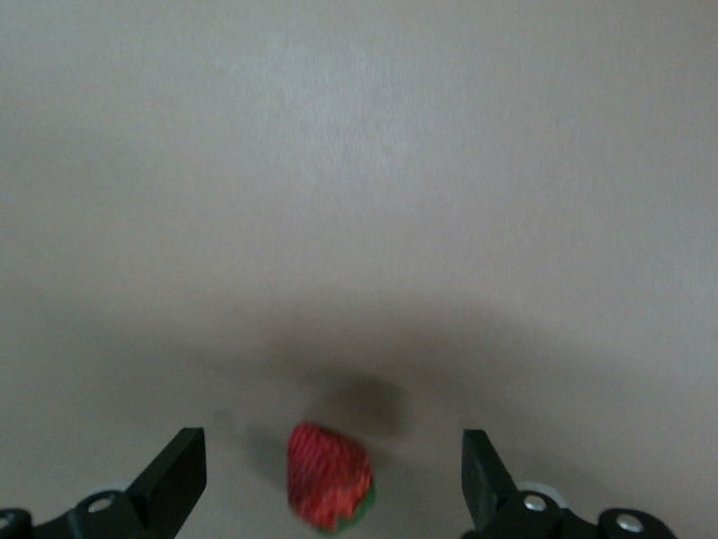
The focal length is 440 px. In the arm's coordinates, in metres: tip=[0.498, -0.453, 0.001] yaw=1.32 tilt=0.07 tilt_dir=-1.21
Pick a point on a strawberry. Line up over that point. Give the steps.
Strawberry: pixel (328, 465)
Where the gripper would land: (335, 437)
Gap right in the picture ≈ -0.002 m
Gap up in the picture ≈ -0.007 m
Picture right, in the arm's axes = (cos(yaw), sin(yaw)) = (cos(1.32), sin(1.32)) = (0.248, 0.969)
Picture up, in the arm's axes = (-sin(yaw), cos(yaw)) = (-0.969, 0.248)
Move = gap right × picture right + gap up × picture up = -0.002 × (0.248, 0.969) + (-0.007) × (-0.969, 0.248) = (0.006, -0.004) m
Goal = tip + move = (0.498, -0.453) + (0.006, -0.004) = (0.504, -0.457) m
Length of the move = √(0.006² + (-0.004)²) = 0.007 m
Lined up before moving (within 0.02 m)? 0.007 < 0.02, so yes
